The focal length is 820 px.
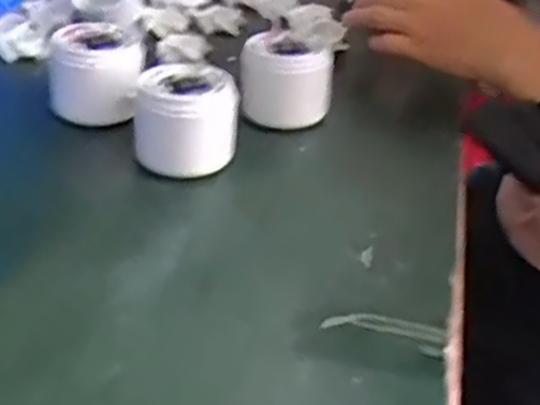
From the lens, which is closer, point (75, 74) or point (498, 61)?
point (75, 74)

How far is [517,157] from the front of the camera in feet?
1.759

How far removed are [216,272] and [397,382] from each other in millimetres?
113

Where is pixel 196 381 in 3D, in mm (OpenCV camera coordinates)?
(-31, 76, 350)

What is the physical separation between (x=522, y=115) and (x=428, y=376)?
24.0cm

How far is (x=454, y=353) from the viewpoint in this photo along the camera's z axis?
0.374 meters

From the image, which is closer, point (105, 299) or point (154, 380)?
point (154, 380)

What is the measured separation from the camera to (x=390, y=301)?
0.403m

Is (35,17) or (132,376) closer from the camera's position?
(132,376)

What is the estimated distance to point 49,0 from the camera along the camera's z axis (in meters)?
0.678

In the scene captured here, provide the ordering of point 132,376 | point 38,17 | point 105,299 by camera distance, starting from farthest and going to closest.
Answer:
1. point 38,17
2. point 105,299
3. point 132,376

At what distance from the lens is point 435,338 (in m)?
0.381

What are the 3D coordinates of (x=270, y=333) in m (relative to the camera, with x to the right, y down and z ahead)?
(0.000, 0.062, 0.385)

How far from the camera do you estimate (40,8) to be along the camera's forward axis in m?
0.670

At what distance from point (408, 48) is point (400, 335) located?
1.019 ft

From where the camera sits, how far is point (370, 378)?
34.8 cm

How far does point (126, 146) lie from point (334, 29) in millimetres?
217

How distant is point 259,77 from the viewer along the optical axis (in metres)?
0.539

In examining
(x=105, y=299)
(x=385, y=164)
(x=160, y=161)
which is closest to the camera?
(x=105, y=299)

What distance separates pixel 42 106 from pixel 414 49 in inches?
11.09

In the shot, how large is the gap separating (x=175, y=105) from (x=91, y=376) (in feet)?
0.576

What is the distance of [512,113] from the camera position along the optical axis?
531 mm

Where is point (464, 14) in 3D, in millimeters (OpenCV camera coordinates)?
(144, -139, 604)
